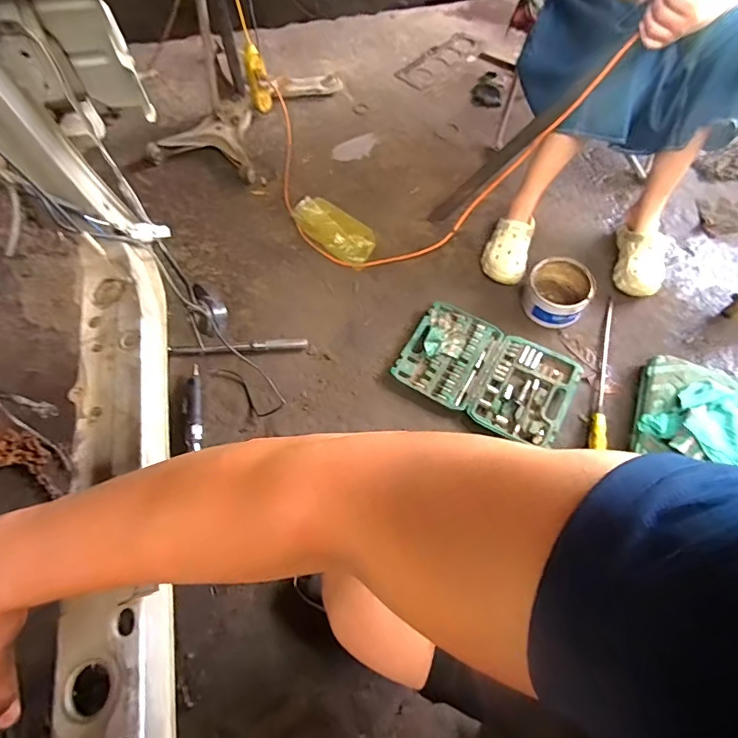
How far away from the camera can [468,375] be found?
42.30 inches

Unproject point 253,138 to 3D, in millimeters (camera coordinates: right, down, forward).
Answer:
(-374, -747, 1473)

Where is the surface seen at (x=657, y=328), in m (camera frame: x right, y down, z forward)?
(0.730, -0.102, 1.152)

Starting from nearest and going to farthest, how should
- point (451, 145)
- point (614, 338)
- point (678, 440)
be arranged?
point (678, 440) → point (614, 338) → point (451, 145)

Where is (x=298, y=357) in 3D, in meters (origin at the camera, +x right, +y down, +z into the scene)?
(-0.173, -0.028, 1.113)

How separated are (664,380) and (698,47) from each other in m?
0.66

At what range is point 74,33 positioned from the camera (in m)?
0.46

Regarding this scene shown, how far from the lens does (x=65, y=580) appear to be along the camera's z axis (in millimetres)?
290

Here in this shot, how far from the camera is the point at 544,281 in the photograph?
121.9 centimetres

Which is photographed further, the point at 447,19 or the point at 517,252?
the point at 447,19

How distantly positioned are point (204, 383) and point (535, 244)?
3.244ft

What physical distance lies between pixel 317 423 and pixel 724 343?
40.03 inches

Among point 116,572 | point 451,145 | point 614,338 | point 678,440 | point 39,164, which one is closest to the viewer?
point 116,572

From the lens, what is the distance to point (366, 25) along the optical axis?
1742mm

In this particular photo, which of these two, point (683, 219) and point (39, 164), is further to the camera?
point (683, 219)

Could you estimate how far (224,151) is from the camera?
1.39m

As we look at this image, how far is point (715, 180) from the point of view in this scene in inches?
53.08

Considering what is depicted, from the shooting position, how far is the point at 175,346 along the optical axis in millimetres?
1086

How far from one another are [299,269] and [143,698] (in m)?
1.02

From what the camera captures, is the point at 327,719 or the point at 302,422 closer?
the point at 327,719

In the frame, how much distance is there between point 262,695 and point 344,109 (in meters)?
1.64

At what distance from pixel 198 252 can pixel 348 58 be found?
1007mm

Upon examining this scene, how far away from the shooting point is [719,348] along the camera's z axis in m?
1.12
